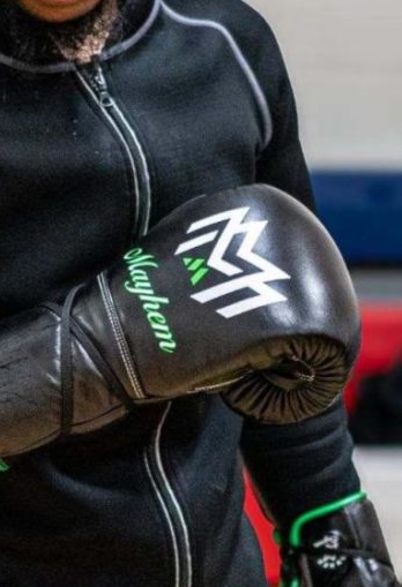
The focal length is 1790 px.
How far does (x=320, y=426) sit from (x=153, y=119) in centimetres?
32

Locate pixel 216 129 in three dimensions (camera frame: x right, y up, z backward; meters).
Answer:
(0.01, 0.13, -1.38)

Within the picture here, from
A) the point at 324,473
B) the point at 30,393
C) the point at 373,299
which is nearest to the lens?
the point at 30,393

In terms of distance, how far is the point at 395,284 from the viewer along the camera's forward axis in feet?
13.7

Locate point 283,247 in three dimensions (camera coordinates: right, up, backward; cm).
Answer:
(6, 3, -130)

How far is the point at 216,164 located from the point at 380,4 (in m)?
3.01

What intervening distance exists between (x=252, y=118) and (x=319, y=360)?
221 millimetres

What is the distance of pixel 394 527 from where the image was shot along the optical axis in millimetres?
3580

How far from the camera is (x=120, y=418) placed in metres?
1.31

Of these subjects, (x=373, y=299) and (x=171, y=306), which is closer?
(x=171, y=306)

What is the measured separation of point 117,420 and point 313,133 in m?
3.09

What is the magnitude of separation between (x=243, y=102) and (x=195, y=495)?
0.31m

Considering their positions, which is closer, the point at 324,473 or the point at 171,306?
the point at 171,306

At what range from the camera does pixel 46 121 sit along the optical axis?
4.28 ft

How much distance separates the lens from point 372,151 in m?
4.38

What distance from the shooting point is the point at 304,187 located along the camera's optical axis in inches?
59.8

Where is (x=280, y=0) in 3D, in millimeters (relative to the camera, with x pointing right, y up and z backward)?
(189, 700, -4264)

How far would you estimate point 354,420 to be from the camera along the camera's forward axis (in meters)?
3.71

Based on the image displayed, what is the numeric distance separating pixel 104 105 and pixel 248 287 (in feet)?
0.59

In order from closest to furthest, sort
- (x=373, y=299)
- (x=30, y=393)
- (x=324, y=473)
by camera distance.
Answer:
(x=30, y=393), (x=324, y=473), (x=373, y=299)

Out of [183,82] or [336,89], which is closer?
[183,82]

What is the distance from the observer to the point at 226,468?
55.9 inches

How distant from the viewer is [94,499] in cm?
133
